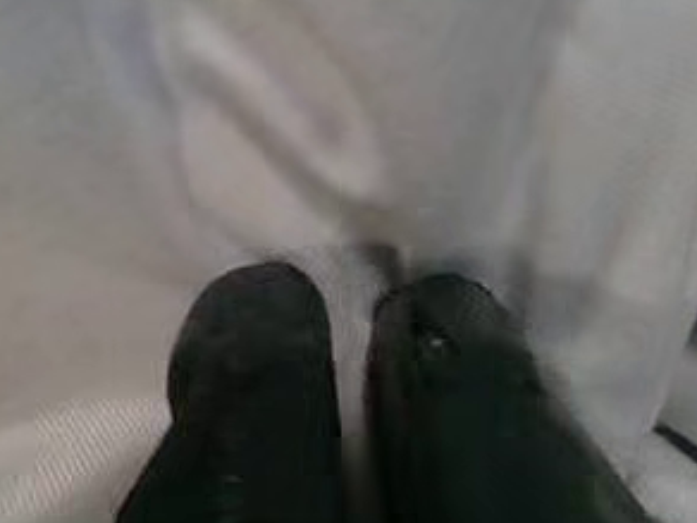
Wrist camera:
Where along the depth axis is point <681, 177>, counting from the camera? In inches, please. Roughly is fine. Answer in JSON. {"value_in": 4}
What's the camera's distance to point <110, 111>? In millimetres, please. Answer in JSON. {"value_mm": 93}
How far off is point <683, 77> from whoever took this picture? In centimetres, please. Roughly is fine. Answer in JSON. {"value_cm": 9}
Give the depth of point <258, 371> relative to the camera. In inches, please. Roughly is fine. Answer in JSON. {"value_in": 3}
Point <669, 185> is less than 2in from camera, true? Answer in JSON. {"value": false}
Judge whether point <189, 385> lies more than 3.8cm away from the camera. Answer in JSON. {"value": true}
